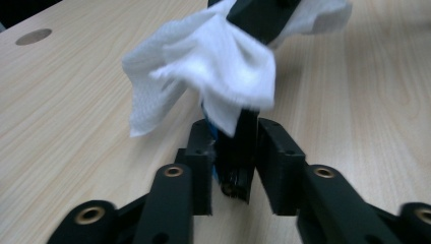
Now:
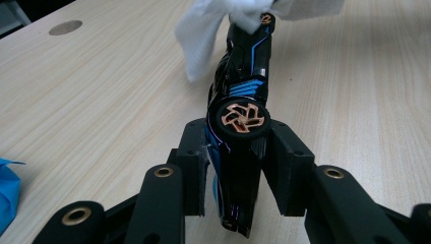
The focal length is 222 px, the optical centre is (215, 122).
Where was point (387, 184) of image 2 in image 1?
[360, 181]
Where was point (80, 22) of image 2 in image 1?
[50, 31]
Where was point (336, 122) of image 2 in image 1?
[309, 119]
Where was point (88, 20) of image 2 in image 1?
[58, 28]
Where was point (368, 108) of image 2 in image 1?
[340, 102]
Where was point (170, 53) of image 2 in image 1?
hidden
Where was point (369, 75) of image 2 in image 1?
[341, 69]
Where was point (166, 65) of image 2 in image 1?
hidden
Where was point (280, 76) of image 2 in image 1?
hidden
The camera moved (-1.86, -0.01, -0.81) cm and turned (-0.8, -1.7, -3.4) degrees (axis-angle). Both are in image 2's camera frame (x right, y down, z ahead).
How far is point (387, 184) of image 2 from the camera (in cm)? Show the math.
In image 1: (360, 181)
Lens distortion: small
Without the rotation = (360, 181) rotated by (0.8, 1.7, 3.4) degrees = (365, 188)
Shift in x = 365 − 387 = -22 px
Pixels from centre = 365 − 215 = 150 px
Depth = (focal length × move right − pixels from centre × move ahead) ÷ shift = (222 × (-1.86) − 150 × (-0.81)) ÷ (-22) = (-412.92 − (-121.5)) ÷ (-22) = -291.42 ÷ (-22) = 13.2 cm
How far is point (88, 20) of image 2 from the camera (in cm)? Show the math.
In image 1: (58, 28)
Lens distortion: small
Without the rotation = (58, 28) rotated by (0.8, 1.7, 3.4) degrees = (73, 17)
Shift in x = 73 − 88 = -15 px
Pixels from centre = 73 − 215 = -142 px
Depth = (focal length × move right − pixels from centre × move ahead) ÷ shift = (222 × (-1.86) − (-142) × (-0.81)) ÷ (-15) = (-412.92 − 115.02) ÷ (-15) = -527.94 ÷ (-15) = 35.2 cm
